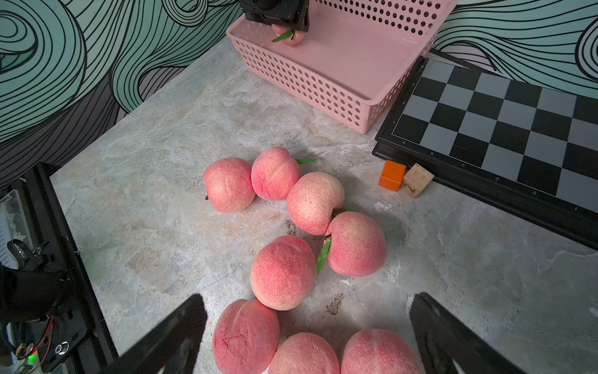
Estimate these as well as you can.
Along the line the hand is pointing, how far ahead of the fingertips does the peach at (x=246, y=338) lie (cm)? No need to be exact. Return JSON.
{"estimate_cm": 6}
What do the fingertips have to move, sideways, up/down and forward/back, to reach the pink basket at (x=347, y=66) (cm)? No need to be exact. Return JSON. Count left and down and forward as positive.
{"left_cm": -8, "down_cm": -10, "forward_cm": 41}
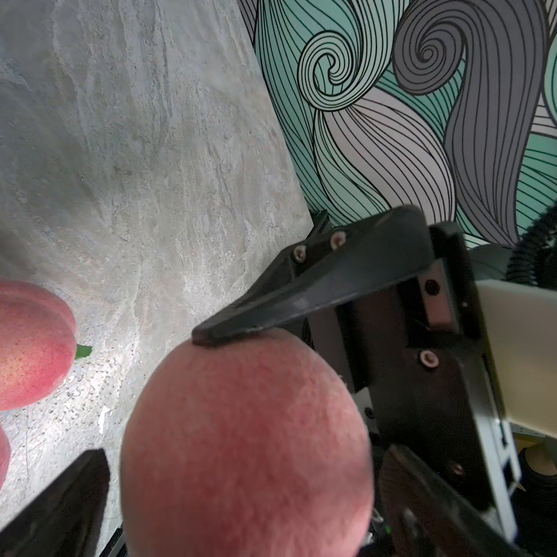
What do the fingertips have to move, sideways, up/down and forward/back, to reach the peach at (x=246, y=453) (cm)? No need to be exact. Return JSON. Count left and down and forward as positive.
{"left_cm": 0, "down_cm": -2, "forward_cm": -1}
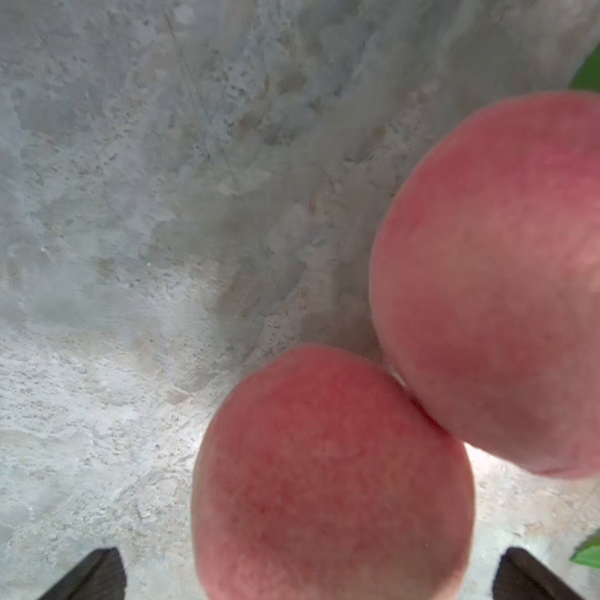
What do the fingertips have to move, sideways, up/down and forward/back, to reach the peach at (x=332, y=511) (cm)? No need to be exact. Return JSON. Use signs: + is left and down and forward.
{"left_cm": -1, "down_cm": -2, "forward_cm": 0}
